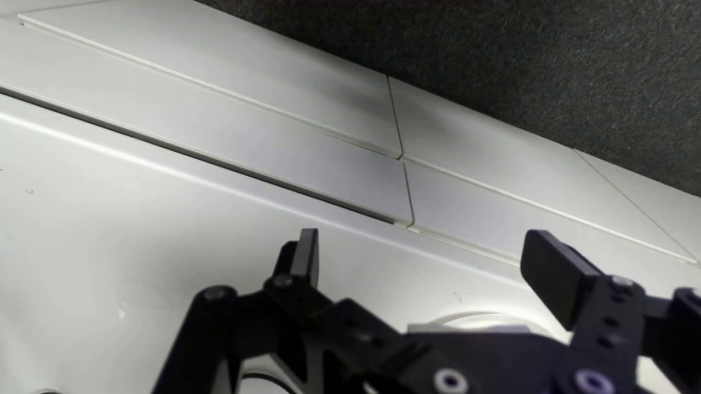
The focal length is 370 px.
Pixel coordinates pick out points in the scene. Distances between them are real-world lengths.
1. How far apart, point to point, are pixel (303,294) and pixel (490,33)? Reply in plain English.
The distance from pixel (303,294) to pixel (490,33) is 1.218 m.
2. Pixel (649,104) and pixel (533,83): distance? Reply in plain English.
Straight-line distance, pixel (649,104) to pixel (533,83): 0.386 m.
3. Next: pixel (303,294) or pixel (490,33), which is closer to the camera? Reply in plain English.
Of pixel (303,294) and pixel (490,33), nearest the camera position is pixel (303,294).
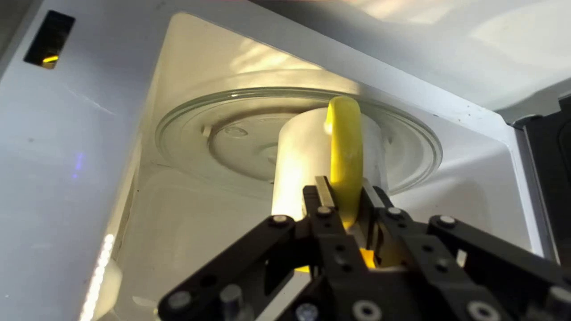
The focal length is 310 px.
4. How far apart, point to point, are pixel (403,77) and pixel (489,215)? Reply in plain English.
The distance from pixel (403,77) to pixel (489,215) is 0.149 m.
5. Pixel (479,205) and pixel (238,60): distance? Reply in plain English.
Straight-line distance, pixel (479,205) to pixel (238,60): 0.248 m.
6. Next: pixel (143,38) or pixel (489,215), which is closer to the camera? Reply in plain English.
Of pixel (143,38) and pixel (489,215), nearest the camera position is pixel (143,38).
